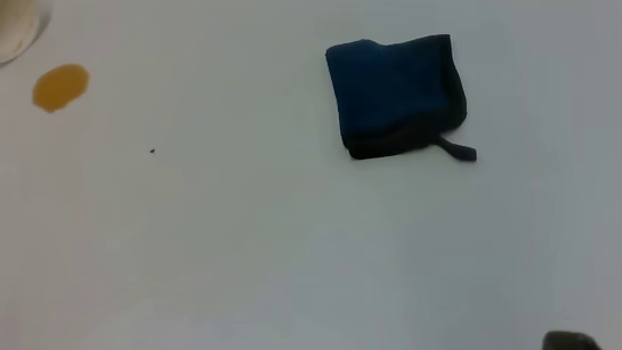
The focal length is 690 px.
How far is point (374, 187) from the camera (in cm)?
55.2
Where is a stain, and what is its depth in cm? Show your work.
Position in the image: (59, 87)
Endpoints: (34, 104), (84, 69)
Size in the image = sqrt((84 - 34)^2 + (104 - 69)^2) = 61 px
Actual size ≈ 5.3 cm
Depth = focal length * actual size / size in the image = 690 * 5.3 / 61 = 60.0 cm
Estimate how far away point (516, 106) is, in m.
0.58
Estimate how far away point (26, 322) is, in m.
0.51
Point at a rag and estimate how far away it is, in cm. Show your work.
Position in the image: (394, 94)
Endpoints: (339, 116), (463, 91)
Size in the image = sqrt((463 - 339)^2 + (116 - 91)^2) = 126 px
Actual size ≈ 10.6 cm
Depth = focal length * actual size / size in the image = 690 * 10.6 / 126 = 58.0 cm
